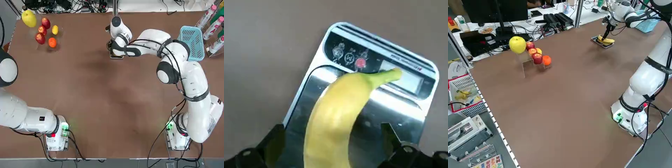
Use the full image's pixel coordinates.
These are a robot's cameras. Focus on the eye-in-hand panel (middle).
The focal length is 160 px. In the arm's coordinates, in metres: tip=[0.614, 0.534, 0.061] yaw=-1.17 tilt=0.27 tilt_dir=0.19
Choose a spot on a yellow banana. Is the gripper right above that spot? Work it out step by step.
Yellow banana: pixel (339, 113)
Spot straight below the gripper: (334, 124)
Error right in the picture ≈ 0.004 m
Error up in the picture ≈ 0.012 m
Picture right, in the arm's axes = (cos(yaw), sin(yaw)) = (cos(-1.17), sin(-1.17)) = (0.390, -0.921)
Picture up, in the arm's axes = (-sin(yaw), cos(yaw)) = (0.921, 0.390)
Move = error right × picture right + error up × picture up = 0.004 × (0.390, -0.921) + 0.012 × (0.921, 0.390) = (0.013, 0.001) m
New position = tip + move = (0.614, 0.534) + (0.013, 0.001) = (0.627, 0.535) m
Length of the move = √(0.013² + 0.001²) = 0.013 m
Lined up (within 0.02 m)? 0.013 < 0.02, so yes
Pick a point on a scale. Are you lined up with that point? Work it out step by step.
Scale: pixel (385, 66)
Spot straight below the gripper: (334, 124)
Error right in the picture ≈ 0.061 m
Error up in the picture ≈ 0.060 m
Picture right, in the arm's axes = (cos(yaw), sin(yaw)) = (cos(-1.17), sin(-1.17)) = (0.390, -0.921)
Picture up, in the arm's axes = (-sin(yaw), cos(yaw)) = (0.921, 0.390)
Move = error right × picture right + error up × picture up = 0.061 × (0.390, -0.921) + 0.060 × (0.921, 0.390) = (0.079, -0.033) m
New position = tip + move = (0.614, 0.534) + (0.079, -0.033) = (0.693, 0.501) m
Length of the move = √(0.079² + (-0.033)²) = 0.086 m
Lined up (within 0.02 m)? 0.086 ≥ 0.02, so no
